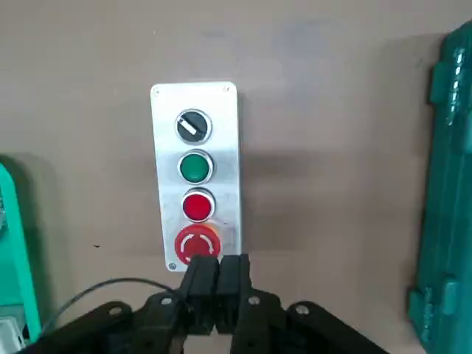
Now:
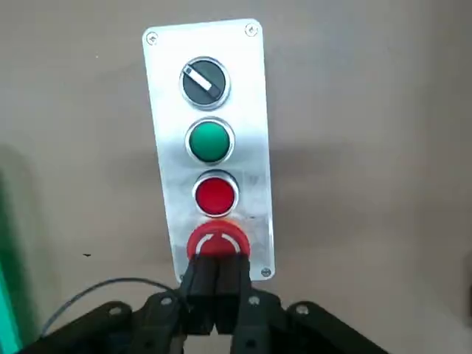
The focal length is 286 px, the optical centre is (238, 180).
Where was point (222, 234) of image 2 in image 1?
[200, 235]
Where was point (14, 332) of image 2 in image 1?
[36, 304]
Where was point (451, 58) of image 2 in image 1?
[390, 107]
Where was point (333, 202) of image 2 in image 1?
[296, 214]
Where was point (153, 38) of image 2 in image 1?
[157, 92]
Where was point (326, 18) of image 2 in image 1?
[293, 71]
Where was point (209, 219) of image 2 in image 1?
[191, 223]
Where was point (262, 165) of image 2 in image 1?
[233, 186]
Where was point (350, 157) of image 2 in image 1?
[310, 179]
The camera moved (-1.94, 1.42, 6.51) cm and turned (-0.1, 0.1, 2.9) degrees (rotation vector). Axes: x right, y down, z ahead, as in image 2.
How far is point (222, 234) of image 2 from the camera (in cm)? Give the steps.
In image 1: (200, 235)
Lens distortion: small
With the camera's turn undone = (200, 235) rotated by (0.1, -0.1, -2.9) degrees = (202, 236)
Disparity in x = 202 - 222 = -20 px
Pixels from centre = 202 - 238 = -36 px
Depth = (focal length * move right - pixels from centre * move ahead) / disparity = (286 * (-1.94) - (-36) * 6.51) / (-20) = (-554.84 - (-234.36)) / (-20) = -320.48 / (-20) = 16.0 cm
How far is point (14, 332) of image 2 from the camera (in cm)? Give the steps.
In image 1: (36, 304)
Lens distortion: small
With the camera's turn undone = (36, 304) rotated by (0.1, -0.1, -2.9) degrees = (42, 314)
Disparity in x = 42 - 14 = 28 px
Pixels from centre = 42 - 238 = -196 px
Depth = (focal length * move right - pixels from centre * move ahead) / disparity = (286 * (-1.94) - (-196) * 6.51) / 28 = (-554.84 - (-1275.96)) / 28 = 721.12 / 28 = 25.8 cm
